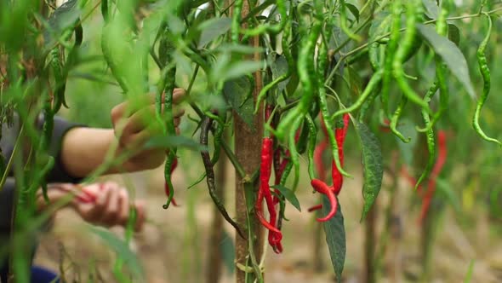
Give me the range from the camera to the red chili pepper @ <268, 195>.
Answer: 103.8 cm
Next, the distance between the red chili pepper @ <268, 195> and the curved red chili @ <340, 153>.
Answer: 9.9 cm
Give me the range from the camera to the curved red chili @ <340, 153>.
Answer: 106.0 cm
